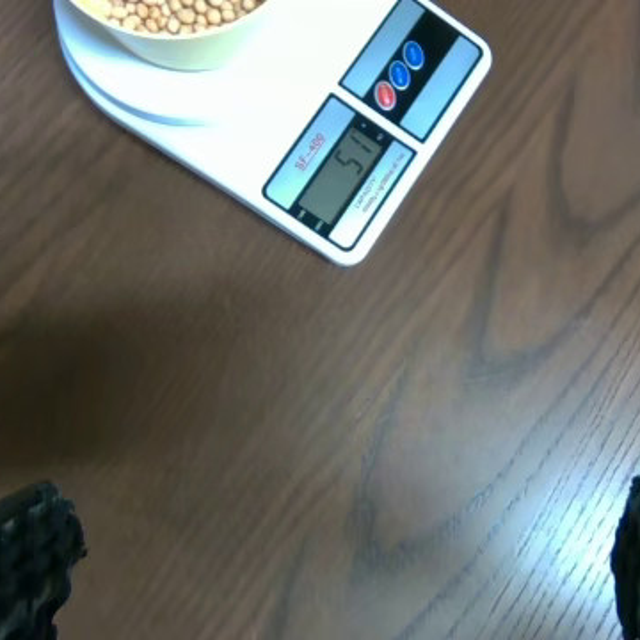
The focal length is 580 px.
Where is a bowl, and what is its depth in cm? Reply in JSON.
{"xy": [187, 52], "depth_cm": 25.1}
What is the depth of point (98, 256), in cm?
30.6
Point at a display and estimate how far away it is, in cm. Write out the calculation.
Location: (352, 159)
Edges: (312, 214), (367, 138)
Size in the image = sqrt((367 - 312)^2 + (214 - 138)^2) = 94 px
Actual size: about 5.1 cm
Depth = focal length * actual size / size in the image = 580 * 5.1 / 94 = 31.5 cm
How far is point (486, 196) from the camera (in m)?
0.322
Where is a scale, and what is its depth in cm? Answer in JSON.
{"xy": [308, 127], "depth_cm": 30.1}
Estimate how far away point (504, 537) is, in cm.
29.2
